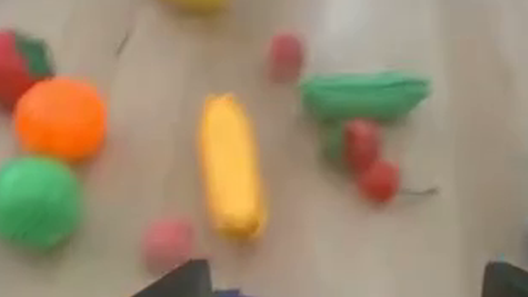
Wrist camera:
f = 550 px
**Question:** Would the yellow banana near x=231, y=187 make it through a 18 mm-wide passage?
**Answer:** nope

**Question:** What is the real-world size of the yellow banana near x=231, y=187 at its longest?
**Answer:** 88 mm

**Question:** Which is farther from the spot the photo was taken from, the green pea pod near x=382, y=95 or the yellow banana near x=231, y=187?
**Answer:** the green pea pod

